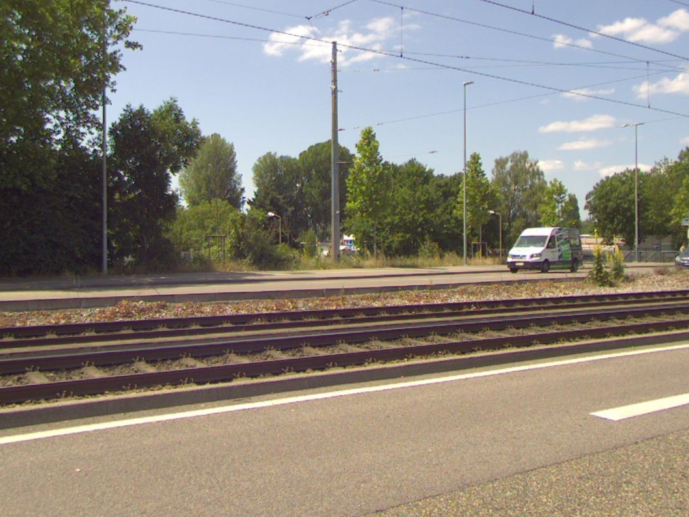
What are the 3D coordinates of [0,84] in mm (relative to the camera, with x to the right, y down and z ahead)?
(-12794, -6212, 22183)

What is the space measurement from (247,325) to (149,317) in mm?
2341

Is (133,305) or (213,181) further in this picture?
(213,181)

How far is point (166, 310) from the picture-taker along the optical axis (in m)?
12.4

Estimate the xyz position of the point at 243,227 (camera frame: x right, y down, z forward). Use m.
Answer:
(-5.06, -1.47, 31.37)

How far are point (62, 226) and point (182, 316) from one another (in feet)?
51.2

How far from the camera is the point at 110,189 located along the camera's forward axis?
94.0 ft

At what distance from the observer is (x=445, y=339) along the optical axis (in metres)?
9.53

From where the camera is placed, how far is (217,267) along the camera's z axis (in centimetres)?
2867

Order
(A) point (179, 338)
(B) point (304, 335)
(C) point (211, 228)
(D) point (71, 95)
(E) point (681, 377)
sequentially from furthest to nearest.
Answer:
(C) point (211, 228), (D) point (71, 95), (B) point (304, 335), (A) point (179, 338), (E) point (681, 377)

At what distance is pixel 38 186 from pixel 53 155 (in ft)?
8.22

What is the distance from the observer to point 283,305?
1318cm

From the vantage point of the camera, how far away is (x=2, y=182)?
2298cm

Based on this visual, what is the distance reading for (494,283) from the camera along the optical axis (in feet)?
67.0

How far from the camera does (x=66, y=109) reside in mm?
25954

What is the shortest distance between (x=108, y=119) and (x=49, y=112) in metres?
2.48

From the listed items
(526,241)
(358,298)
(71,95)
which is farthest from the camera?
(526,241)

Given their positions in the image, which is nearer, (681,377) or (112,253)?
(681,377)

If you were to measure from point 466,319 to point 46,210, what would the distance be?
18701 mm

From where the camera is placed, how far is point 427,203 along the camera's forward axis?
82.1 meters

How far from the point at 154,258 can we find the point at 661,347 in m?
22.4

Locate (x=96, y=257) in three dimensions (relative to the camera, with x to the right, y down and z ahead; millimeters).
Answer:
(-10845, -16, 26894)

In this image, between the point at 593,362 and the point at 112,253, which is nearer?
the point at 593,362
